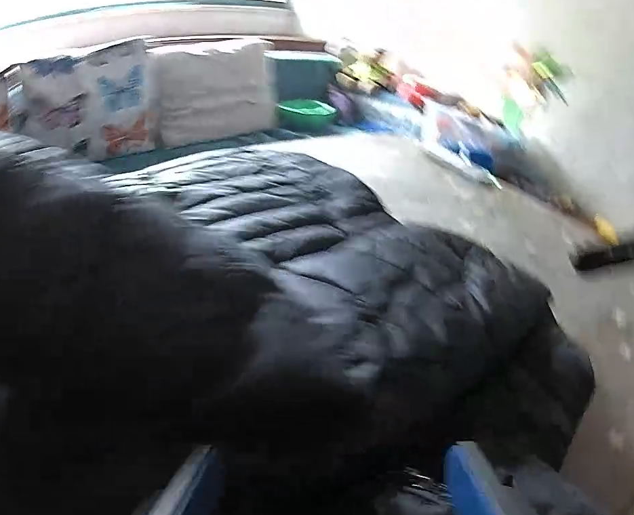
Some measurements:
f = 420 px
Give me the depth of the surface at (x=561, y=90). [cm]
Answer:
173.6 centimetres
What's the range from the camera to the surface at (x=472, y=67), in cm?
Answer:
208.9 centimetres
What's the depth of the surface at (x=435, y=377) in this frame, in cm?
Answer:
21.7 centimetres
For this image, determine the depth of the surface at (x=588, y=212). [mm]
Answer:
1828 millimetres
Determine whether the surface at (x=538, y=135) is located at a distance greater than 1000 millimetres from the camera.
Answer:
yep
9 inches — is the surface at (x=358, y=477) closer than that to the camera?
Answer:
yep
